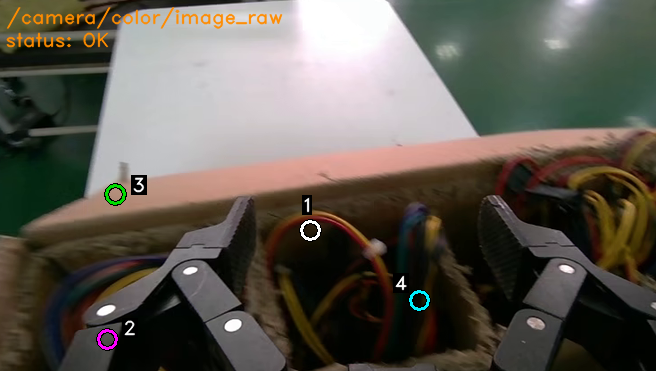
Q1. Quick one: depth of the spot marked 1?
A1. 0.202 meters

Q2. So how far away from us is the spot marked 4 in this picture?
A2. 0.180 meters

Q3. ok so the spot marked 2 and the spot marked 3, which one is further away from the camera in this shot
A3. the spot marked 3

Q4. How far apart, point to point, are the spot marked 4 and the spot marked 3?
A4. 0.167 meters

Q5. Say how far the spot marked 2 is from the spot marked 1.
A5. 0.126 meters

